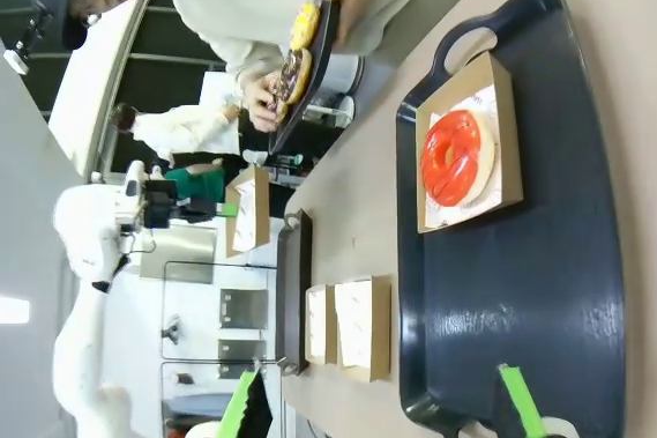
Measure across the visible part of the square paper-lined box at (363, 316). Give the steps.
True size ≈ 14.5 cm
Edge pixels: (363, 279), (363, 380)
Apparent size = 380 - 279 = 101 px
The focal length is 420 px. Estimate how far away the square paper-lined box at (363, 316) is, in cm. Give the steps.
Depth = focal length × true size / apparent size = 420 × 14.5 / 101 = 60.3 cm
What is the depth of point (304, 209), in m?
1.012
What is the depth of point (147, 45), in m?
3.631
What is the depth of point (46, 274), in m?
2.775
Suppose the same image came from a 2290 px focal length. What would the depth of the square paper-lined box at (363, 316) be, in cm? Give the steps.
Depth = focal length × true size / apparent size = 2290 × 14.5 / 101 = 328.8 cm
